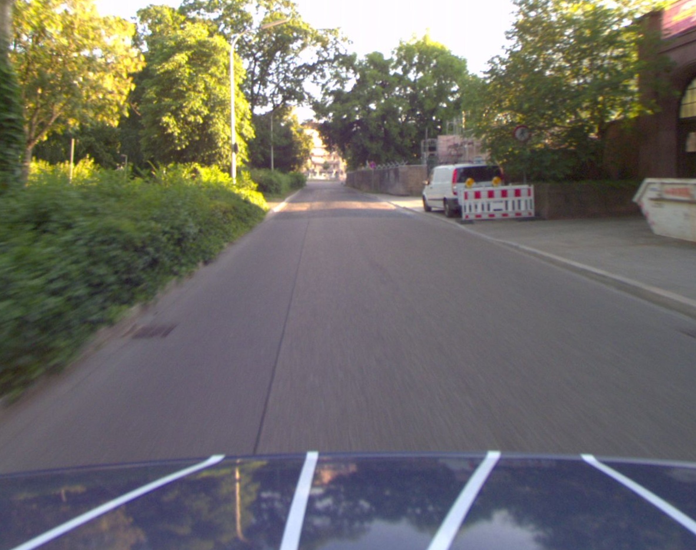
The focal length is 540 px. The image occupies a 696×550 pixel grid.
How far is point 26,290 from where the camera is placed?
16.5 ft

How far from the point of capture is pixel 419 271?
9.79 metres

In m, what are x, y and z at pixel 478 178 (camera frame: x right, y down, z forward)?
(4.96, -3.80, 20.68)

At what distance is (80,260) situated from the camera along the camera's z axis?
5.90m

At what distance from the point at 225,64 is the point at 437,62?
35.0 metres

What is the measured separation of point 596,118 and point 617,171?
235 cm

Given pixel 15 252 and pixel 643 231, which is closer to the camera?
pixel 15 252

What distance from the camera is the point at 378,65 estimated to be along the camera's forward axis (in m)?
59.5

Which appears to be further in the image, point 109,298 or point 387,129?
point 387,129

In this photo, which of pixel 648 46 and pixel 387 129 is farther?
pixel 387 129

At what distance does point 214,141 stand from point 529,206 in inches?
899

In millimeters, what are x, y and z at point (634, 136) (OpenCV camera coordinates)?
(8659, -4268, 16438)

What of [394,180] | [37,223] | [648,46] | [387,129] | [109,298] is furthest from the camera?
[387,129]

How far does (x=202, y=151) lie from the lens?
33584 millimetres

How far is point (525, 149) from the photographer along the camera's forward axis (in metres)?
16.8

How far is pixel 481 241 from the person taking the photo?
1430 cm

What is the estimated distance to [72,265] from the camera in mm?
5481

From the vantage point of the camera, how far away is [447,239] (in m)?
14.5

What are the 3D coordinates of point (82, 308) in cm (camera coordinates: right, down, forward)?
(-264, 32, 527)

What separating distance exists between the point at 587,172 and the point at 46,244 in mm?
16582

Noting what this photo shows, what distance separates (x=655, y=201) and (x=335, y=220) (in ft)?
34.9

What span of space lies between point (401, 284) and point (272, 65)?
4453 cm

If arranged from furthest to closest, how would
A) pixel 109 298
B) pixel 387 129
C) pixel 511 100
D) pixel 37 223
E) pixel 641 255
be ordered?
1. pixel 387 129
2. pixel 511 100
3. pixel 641 255
4. pixel 37 223
5. pixel 109 298
